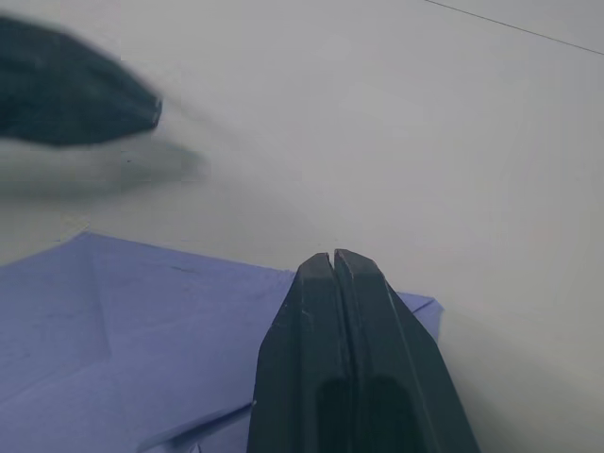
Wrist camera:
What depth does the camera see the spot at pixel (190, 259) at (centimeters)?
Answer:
11.2 centimeters
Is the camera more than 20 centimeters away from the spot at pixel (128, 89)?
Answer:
no
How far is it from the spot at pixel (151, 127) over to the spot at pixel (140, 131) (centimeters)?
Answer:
0.4 centimeters
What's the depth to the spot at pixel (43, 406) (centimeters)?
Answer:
9.0 centimeters
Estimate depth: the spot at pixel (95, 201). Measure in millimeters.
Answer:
138 millimeters
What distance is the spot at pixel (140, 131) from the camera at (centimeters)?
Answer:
12.6 centimeters
